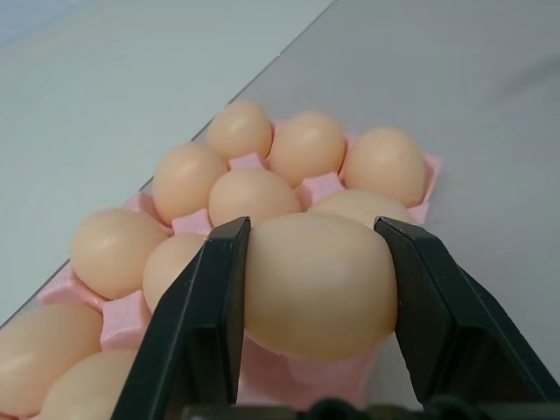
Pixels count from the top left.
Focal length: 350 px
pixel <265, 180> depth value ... 15.1 cm.
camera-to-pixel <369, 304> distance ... 8.1 cm.
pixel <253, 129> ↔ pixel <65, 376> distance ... 13.8 cm.
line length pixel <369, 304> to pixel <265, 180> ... 8.3 cm.
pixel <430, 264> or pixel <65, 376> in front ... Pixel <430, 264>.
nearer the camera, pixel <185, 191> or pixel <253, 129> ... Pixel <185, 191>.
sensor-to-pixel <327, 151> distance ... 17.0 cm.
